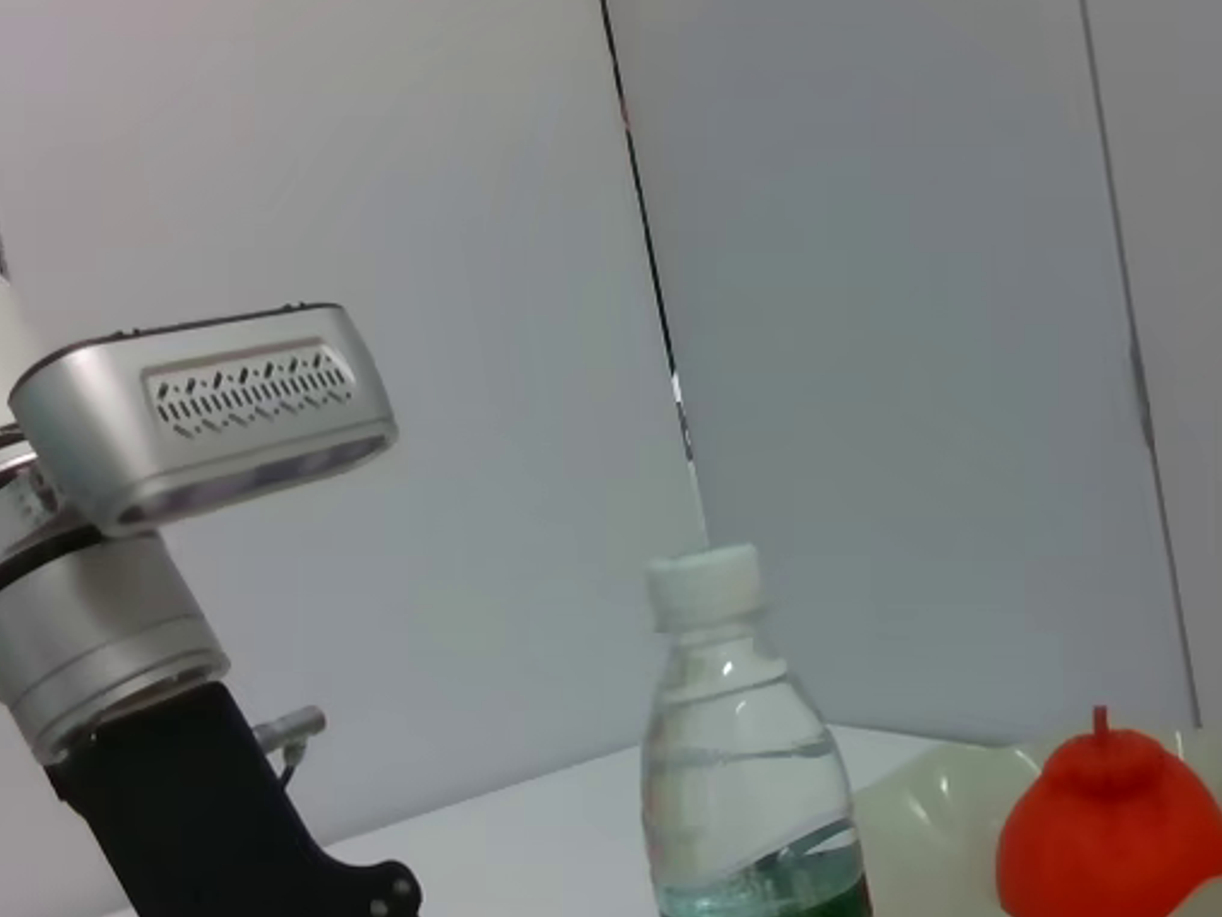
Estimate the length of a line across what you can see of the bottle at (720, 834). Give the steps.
Actual span ≈ 5.7 cm
Edges: (647, 848), (853, 809)
Span in the image = √((853 - 647)² + (848 - 809)²) = 210 px
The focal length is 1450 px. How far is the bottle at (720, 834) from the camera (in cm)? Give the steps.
Distance from the camera = focal length · actual span / span in the image = 1450 · 5.7 / 210 = 39.4 cm
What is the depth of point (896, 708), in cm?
89.2
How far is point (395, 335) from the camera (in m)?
0.92
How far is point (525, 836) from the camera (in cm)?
81.8
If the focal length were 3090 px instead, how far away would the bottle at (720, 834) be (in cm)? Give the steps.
Distance from the camera = focal length · actual span / span in the image = 3090 · 5.7 / 210 = 83.9 cm
